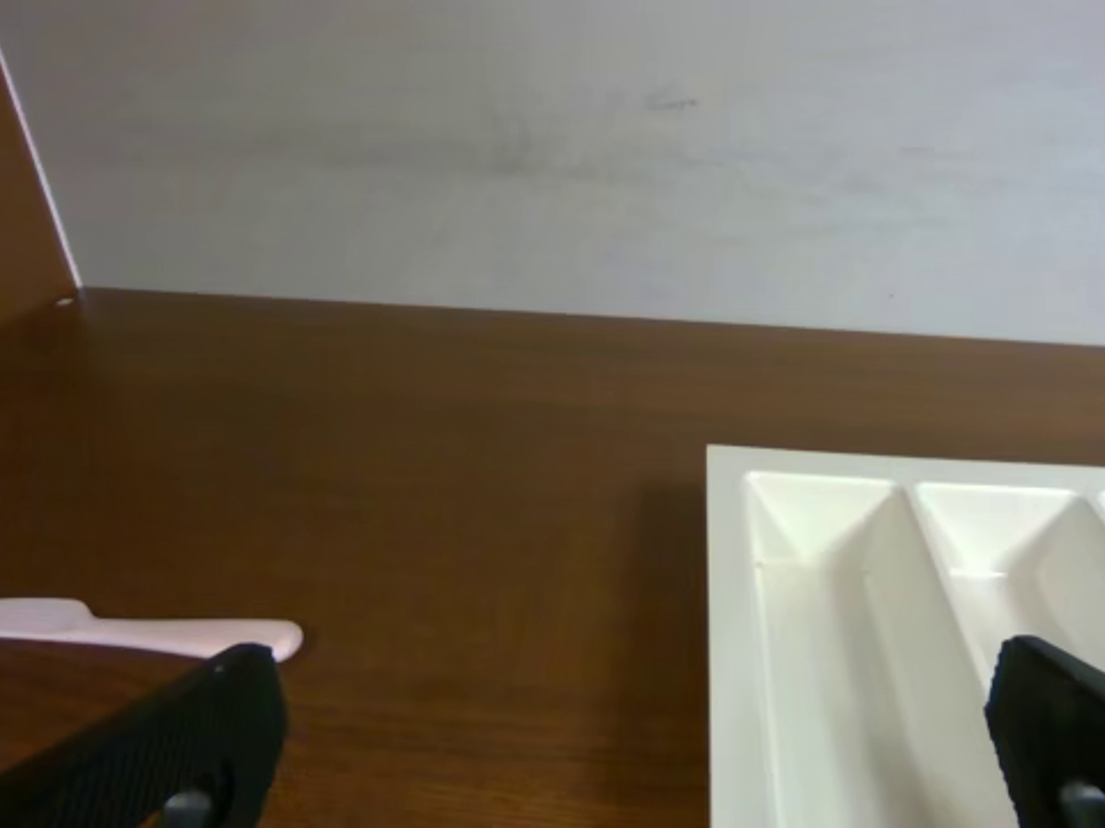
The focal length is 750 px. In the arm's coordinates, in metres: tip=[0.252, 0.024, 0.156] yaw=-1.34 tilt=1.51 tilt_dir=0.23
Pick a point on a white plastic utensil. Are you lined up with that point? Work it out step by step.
White plastic utensil: pixel (33, 619)
Spot straight below the gripper: below the picture
Gap right in the picture ≈ -0.259 m
Gap up in the picture ≈ 0.168 m
Picture right, in the arm's axes = (cos(yaw), sin(yaw)) = (cos(-1.34), sin(-1.34)) = (0.229, -0.973)
Picture up, in the arm's axes = (-sin(yaw), cos(yaw)) = (0.973, 0.229)
Move = gap right * picture right + gap up * picture up = -0.259 * (0.229, -0.973) + 0.168 * (0.973, 0.229) = (0.104, 0.290) m
Goal = tip + move = (0.252, 0.024) + (0.104, 0.290) = (0.356, 0.314) m
Length of the move = sqrt(0.104^2 + 0.290^2) = 0.308 m
Lined up (within 0.02 m)? 0.308 >= 0.02, so no
